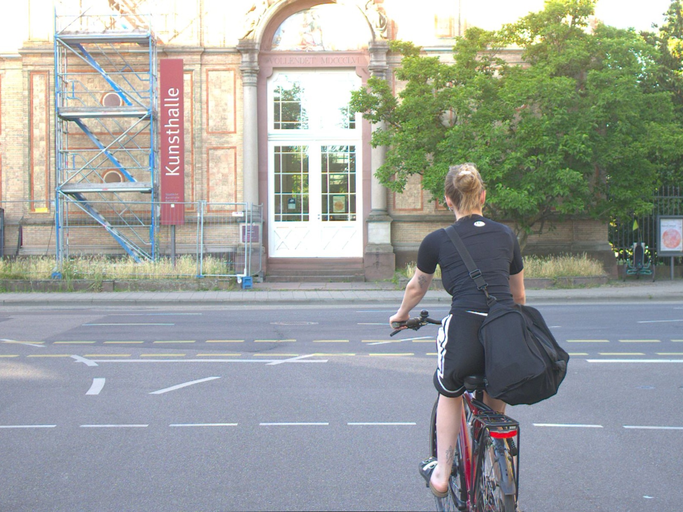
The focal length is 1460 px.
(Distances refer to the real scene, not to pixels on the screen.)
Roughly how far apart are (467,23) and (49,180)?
40.8ft

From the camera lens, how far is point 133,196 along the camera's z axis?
40834 millimetres

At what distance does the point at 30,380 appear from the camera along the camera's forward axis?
1536 cm

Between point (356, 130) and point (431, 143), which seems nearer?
point (431, 143)

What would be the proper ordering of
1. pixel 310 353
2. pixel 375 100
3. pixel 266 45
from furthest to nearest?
pixel 266 45
pixel 375 100
pixel 310 353

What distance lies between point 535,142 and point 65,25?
45.2 feet

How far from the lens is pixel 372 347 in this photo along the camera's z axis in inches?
759

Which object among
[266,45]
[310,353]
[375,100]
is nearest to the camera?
[310,353]

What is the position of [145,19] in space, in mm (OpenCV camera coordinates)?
(-5471, -6552, 40822)

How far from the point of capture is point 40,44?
4073 cm

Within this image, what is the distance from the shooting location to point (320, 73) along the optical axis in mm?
41098

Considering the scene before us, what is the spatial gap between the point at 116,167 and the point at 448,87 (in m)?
9.66

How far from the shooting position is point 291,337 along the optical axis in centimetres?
2075

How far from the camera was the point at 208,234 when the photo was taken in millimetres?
40757

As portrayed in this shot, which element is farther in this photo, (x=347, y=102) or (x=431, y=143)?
(x=347, y=102)

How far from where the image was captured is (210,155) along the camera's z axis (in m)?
40.7

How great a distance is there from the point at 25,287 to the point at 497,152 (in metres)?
12.1

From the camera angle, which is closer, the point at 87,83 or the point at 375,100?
the point at 375,100

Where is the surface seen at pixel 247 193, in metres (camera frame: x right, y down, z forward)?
(-2.63, -1.75, 40.83)

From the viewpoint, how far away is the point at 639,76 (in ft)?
129

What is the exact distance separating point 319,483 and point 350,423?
286 cm

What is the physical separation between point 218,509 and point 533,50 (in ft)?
111

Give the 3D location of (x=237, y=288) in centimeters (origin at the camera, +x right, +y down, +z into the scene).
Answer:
(-260, 80, 3649)
